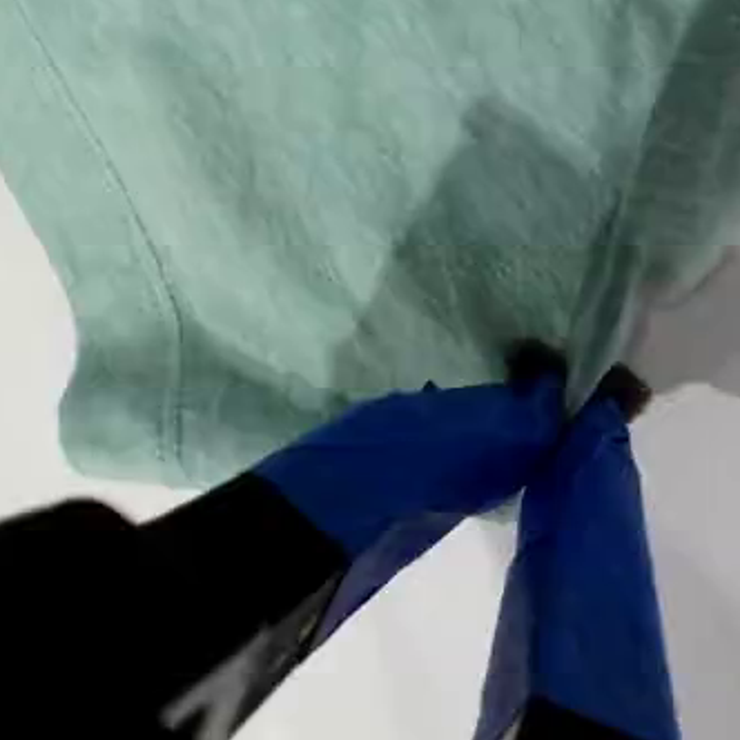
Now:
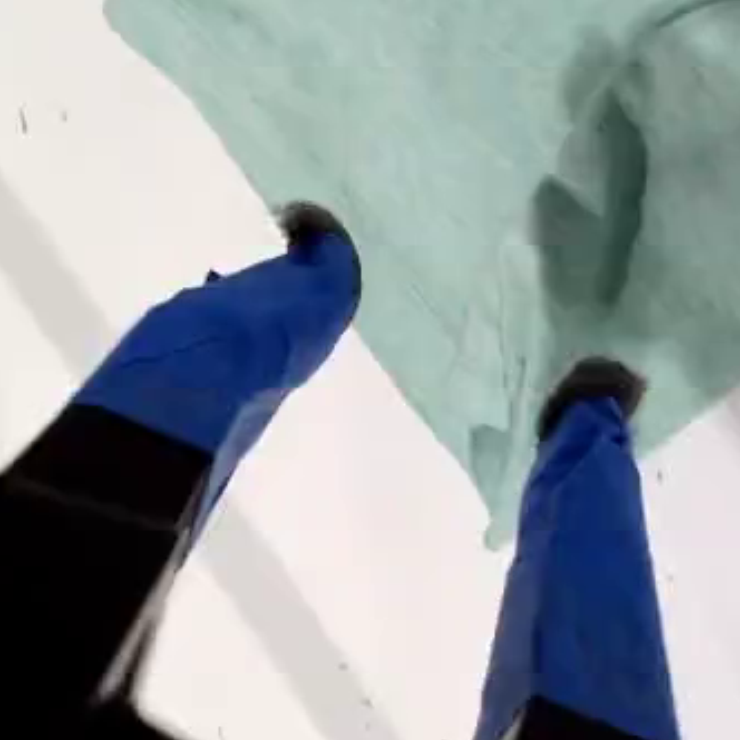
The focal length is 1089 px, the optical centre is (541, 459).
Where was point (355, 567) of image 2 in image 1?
out of view
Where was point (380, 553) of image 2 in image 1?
out of view
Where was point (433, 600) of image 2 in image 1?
out of view
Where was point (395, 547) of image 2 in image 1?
out of view
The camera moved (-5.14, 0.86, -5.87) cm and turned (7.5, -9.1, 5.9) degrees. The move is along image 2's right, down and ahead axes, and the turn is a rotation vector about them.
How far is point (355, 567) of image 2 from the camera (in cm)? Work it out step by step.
Match in image 1: out of view, so can't triangulate
Depth by eye: about 33.1 cm
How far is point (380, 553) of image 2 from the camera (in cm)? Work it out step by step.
Match in image 1: out of view, so can't triangulate
Depth by eye: about 32.3 cm
